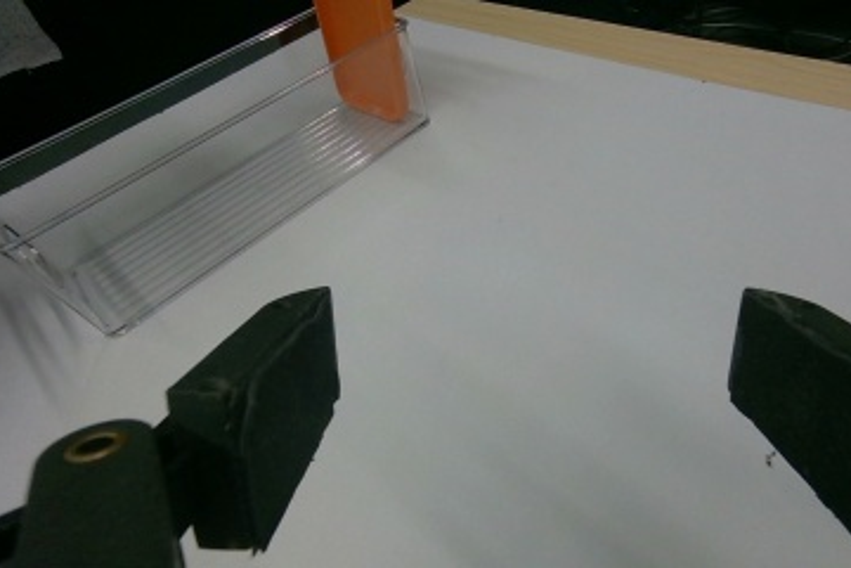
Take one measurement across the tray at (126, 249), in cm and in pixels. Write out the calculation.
Real size ≈ 25.1 cm
Edges: (33, 276), (423, 106)
Size in the image = √((423 - 33)² + (276 - 106)²) = 425 px
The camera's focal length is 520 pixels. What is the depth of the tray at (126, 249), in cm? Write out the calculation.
Distance from the camera = focal length · real size / size in the image = 520 · 25.1 / 425 = 30.7 cm
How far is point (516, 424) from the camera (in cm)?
21.3
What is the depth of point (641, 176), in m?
0.30
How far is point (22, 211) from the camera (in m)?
0.39
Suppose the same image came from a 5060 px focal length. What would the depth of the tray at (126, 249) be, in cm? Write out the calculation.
Distance from the camera = focal length · real size / size in the image = 5060 · 25.1 / 425 = 298.8 cm
